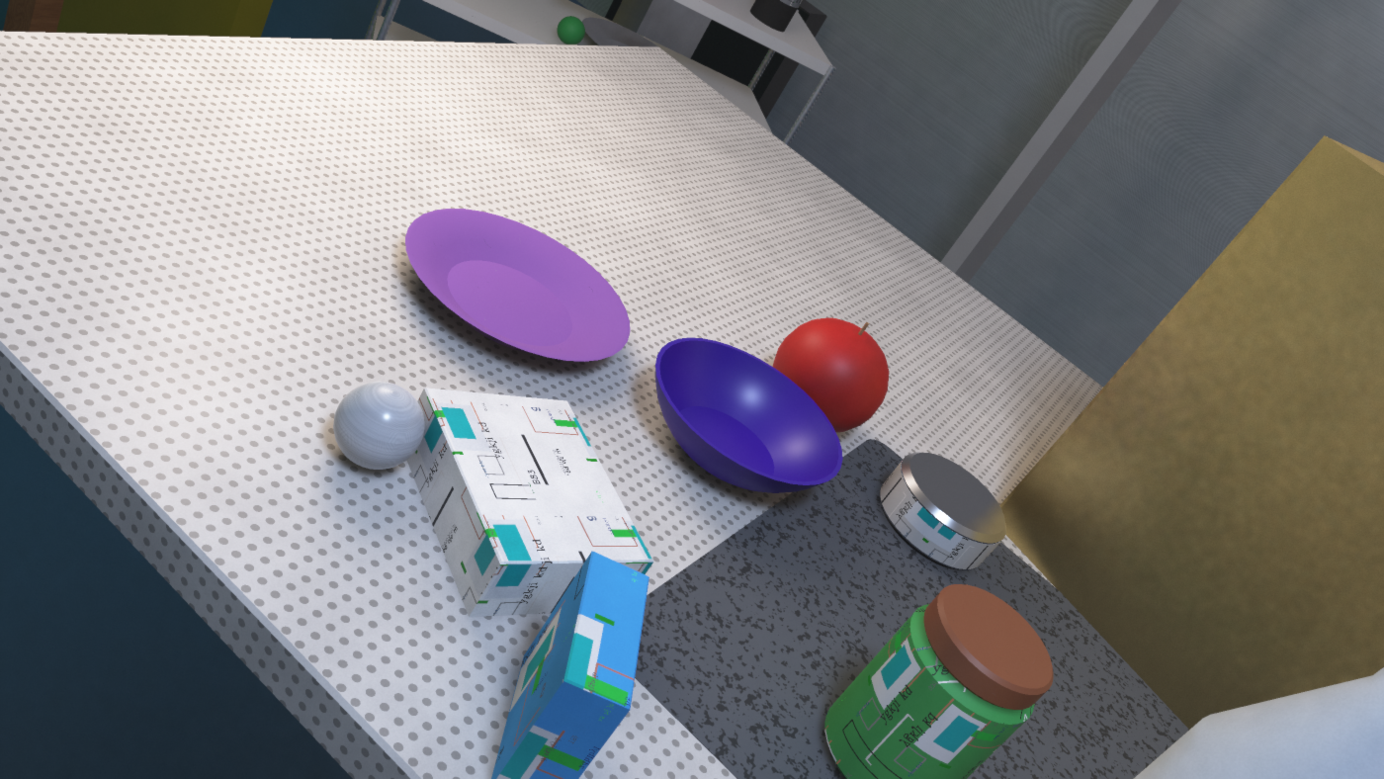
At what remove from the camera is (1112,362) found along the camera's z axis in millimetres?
3419

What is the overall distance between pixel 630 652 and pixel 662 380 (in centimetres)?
29.8

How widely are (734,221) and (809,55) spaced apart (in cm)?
72.1

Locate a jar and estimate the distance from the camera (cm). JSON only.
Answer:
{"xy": [940, 691], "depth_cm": 51.7}

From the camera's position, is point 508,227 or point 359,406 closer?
point 359,406

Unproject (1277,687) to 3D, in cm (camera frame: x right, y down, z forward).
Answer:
(36.9, 18.8, 72.4)

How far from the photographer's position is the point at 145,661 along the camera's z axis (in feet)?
4.205

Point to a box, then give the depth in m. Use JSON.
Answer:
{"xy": [575, 675], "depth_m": 0.424}

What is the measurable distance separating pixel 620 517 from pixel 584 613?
120 mm

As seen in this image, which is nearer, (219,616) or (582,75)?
(219,616)

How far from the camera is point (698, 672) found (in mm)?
568

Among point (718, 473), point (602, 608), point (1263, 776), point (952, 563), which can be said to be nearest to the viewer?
point (1263, 776)

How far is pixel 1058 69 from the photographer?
332.1cm

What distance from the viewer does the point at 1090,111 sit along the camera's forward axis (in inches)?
92.04

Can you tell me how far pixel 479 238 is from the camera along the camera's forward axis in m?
0.772

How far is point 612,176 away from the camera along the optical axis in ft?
3.279

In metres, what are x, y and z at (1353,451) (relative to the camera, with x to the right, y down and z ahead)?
(0.398, 0.037, 0.691)

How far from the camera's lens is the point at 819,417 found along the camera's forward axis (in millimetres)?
765

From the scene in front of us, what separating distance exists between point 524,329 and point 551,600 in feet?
0.768
